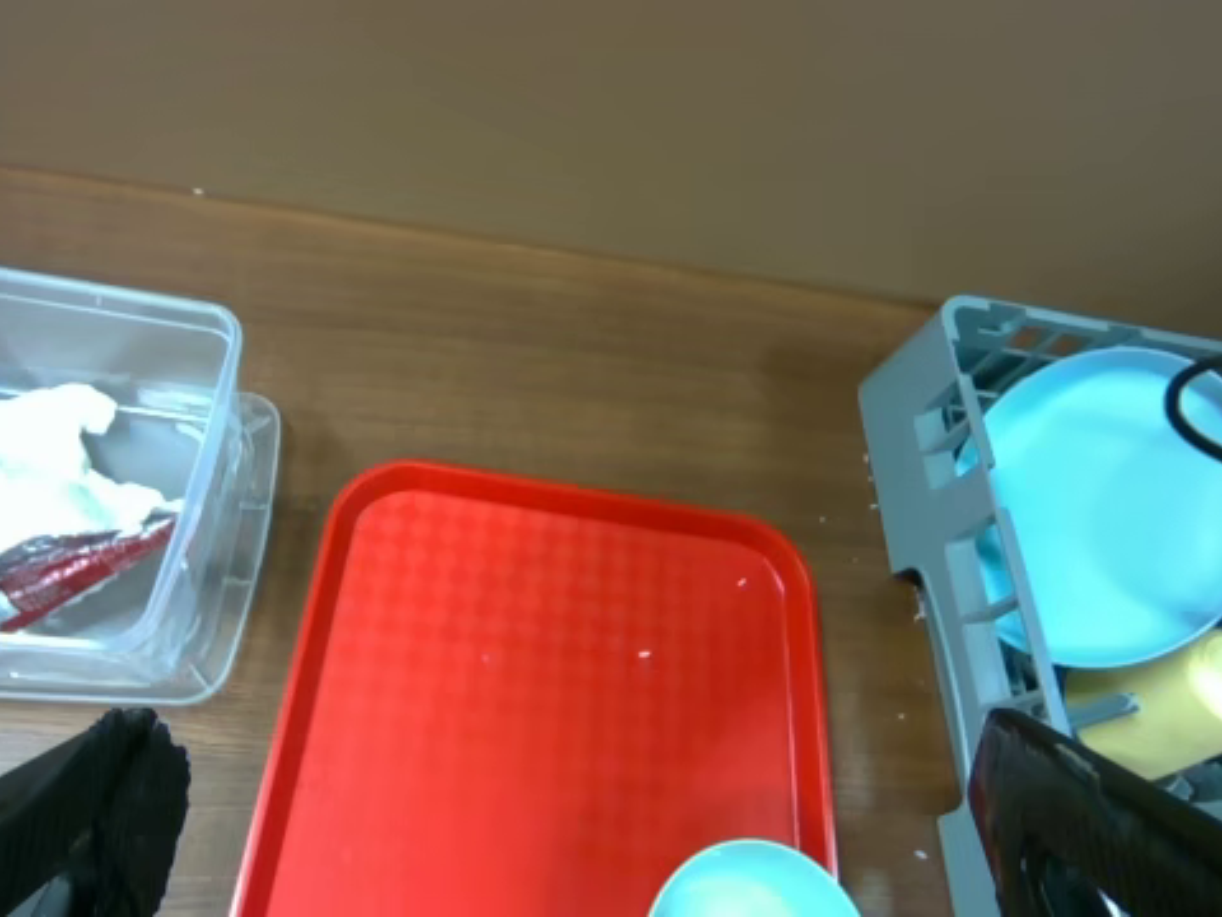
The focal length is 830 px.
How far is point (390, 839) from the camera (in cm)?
41.1
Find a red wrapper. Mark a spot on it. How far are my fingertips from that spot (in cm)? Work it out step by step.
Where the fingertips would meet: pixel (571, 752), depth ~ 9.5 cm
Red wrapper: pixel (54, 569), depth ~ 38.9 cm
Forward = object depth - fingertip depth = 38.9 - 9.5 = 29.4 cm
Right of the fingertips ~ -24.9 cm
Down from the fingertips ~ 1.8 cm
Straight-line distance = sqrt(forward**2 + right**2 + down**2) = sqrt(29.4**2 + (-24.9)**2 + 1.8**2) = 38.6 cm
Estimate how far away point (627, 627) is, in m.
0.49
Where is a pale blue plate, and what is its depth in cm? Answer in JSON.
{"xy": [1146, 523], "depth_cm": 44.7}
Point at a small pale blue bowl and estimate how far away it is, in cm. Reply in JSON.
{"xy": [749, 877], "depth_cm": 41.8}
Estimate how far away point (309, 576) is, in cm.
47.2
